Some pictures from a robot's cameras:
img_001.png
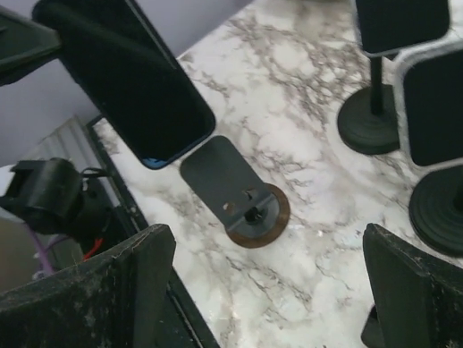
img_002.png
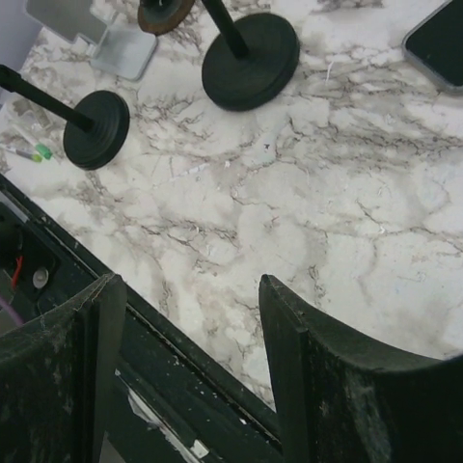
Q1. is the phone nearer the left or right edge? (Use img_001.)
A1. left

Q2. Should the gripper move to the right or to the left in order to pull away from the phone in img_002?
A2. left

